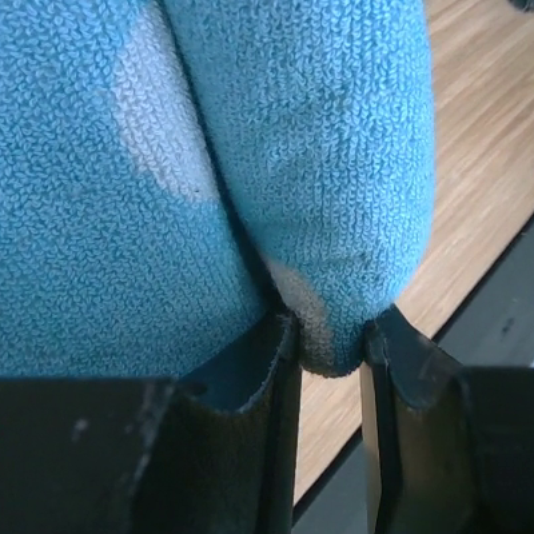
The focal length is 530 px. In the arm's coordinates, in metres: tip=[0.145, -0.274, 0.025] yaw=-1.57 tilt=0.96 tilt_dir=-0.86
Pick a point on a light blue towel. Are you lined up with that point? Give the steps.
Light blue towel: at (100, 38)
Spot straight below the gripper: (287, 270)
Gap right in the picture ≈ -0.060 m
Gap up in the picture ≈ 0.066 m
Picture right, in the arm's axes = (cos(yaw), sin(yaw)) = (cos(-1.57), sin(-1.57)) = (0.001, -1.000)
Picture up, in the arm's axes = (-sin(yaw), cos(yaw)) = (1.000, 0.001)
Move = gap right · picture right + gap up · picture up = -0.060 · (0.001, -1.000) + 0.066 · (1.000, 0.001) = (0.066, 0.060) m
New position = tip + move = (0.145, -0.274) + (0.066, 0.060) = (0.211, -0.214) m
Length of the move = √(0.066² + 0.060²) = 0.089 m
Lined up (within 0.02 m)? 0.089 ≥ 0.02, so no
